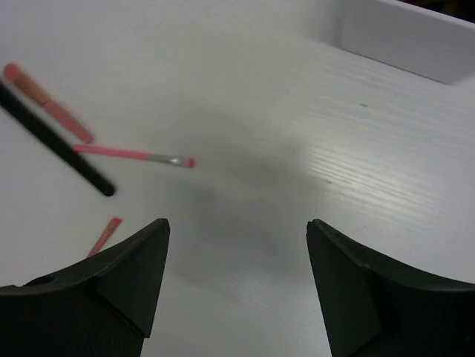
Question: Which side of the fingers is the black brush handle located at (33, 124) on, and how far over (centimeters)?
Answer: 16.9 to the left

Question: With 10 cm more along my pointing direction, would I still be short of the thin pink brush located at (182, 161)? Return a boolean.
Answer: false

Question: side-to-side offset of the orange-pink pencil located at (13, 74) from fingertips
(in centimeters)
Answer: 19.0 to the left

Question: Hey, is the hand aimed at the thin pink brush located at (182, 161) to within about 3.1 cm? Return a boolean.
Answer: false

Question: tcp to the black brush handle located at (33, 124) along the approach axis, how far
(in centimeters) Digits only.
Answer: 11.2

